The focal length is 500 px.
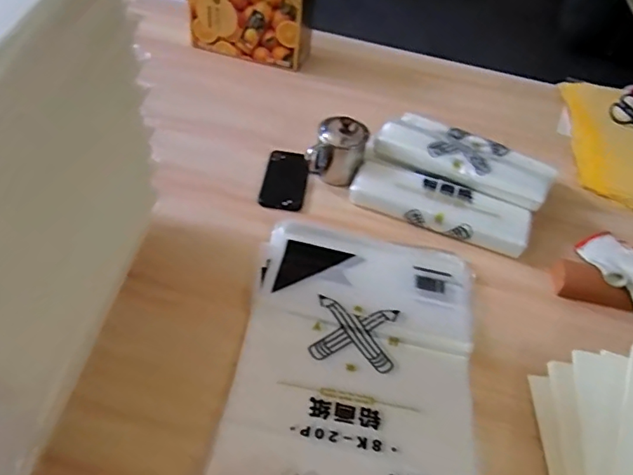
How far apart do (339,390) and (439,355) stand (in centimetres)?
14.1

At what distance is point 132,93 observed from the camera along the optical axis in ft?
1.791

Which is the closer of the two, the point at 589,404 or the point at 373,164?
the point at 589,404

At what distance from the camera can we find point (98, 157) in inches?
21.63

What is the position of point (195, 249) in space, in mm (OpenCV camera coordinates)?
(-168, 16, 703)

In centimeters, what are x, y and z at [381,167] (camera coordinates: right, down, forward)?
(11.0, -11.8, 84.4)

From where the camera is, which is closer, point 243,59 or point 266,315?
point 266,315

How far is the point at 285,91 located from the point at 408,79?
284mm

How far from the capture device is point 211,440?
0.554 metres

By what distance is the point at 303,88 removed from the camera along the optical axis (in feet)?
3.618

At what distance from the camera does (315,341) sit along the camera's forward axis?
65.7 cm

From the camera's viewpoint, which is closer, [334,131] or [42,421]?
[42,421]

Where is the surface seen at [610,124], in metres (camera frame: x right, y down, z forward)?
(0.603, -0.231, 1.033)

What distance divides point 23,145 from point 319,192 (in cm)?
54.1

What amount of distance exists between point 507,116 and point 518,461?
0.714 meters

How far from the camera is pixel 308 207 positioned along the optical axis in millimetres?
832

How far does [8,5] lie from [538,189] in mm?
736

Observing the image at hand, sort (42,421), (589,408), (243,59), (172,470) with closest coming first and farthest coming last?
(42,421) → (172,470) → (589,408) → (243,59)

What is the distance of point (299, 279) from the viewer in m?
0.721

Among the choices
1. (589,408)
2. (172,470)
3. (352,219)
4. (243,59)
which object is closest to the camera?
(172,470)

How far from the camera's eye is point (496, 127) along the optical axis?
40.40 inches

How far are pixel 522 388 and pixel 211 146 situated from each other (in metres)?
0.606

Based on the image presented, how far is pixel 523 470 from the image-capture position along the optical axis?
57.2 centimetres
